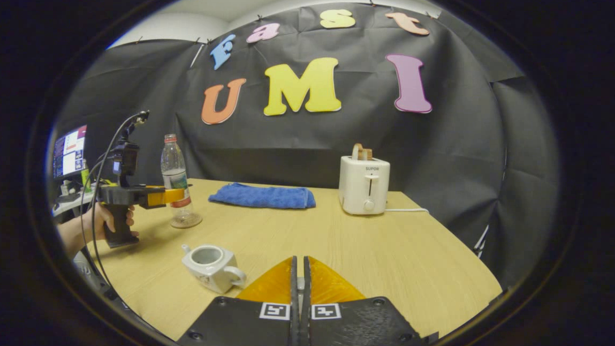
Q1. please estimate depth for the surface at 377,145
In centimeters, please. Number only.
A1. 59.0

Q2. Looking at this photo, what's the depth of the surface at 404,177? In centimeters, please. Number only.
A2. 59.1

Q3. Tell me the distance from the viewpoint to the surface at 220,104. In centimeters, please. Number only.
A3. 81.5

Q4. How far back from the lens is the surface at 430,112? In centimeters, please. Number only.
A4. 47.2

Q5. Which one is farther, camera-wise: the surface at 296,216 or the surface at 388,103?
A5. surface at 388,103

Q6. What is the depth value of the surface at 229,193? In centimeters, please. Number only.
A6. 53.3

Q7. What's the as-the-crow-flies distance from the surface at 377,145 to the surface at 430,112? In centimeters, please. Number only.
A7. 26.7

